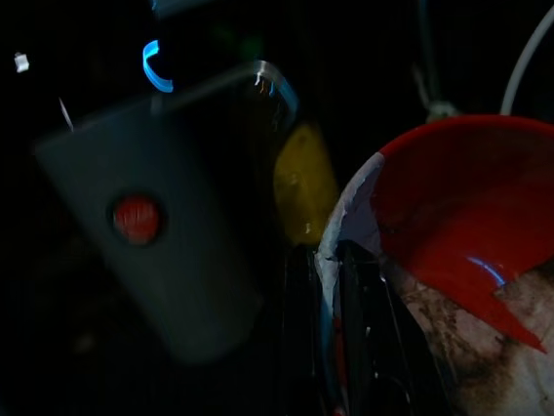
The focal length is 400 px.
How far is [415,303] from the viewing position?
0.464 ft

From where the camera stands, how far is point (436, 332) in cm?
13.8

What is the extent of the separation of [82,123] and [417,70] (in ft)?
1.272

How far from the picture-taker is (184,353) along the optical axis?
371 millimetres

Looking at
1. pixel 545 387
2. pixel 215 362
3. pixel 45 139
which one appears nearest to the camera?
pixel 545 387

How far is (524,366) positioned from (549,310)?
0.83 inches

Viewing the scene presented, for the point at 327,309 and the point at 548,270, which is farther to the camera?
the point at 548,270

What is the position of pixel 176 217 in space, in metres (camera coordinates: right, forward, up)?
(-0.082, 0.322, -0.007)

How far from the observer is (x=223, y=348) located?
370 millimetres

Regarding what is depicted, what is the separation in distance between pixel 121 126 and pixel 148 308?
0.526 feet

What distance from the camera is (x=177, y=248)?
0.328 m

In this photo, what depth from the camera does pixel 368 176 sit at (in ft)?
0.363

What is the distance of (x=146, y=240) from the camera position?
1.040 ft

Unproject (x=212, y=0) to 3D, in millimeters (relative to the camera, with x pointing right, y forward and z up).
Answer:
(-68, 408, 217)

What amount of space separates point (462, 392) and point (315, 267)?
0.079 m

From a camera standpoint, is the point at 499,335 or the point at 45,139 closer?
the point at 499,335

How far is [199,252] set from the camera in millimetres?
340

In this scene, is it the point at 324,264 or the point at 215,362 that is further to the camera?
the point at 215,362

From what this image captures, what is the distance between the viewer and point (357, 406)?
6.8 cm

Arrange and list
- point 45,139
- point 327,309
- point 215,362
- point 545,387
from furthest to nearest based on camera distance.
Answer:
point 215,362, point 45,139, point 545,387, point 327,309

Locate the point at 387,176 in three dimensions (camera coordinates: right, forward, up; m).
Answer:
(0.035, 0.122, 0.010)
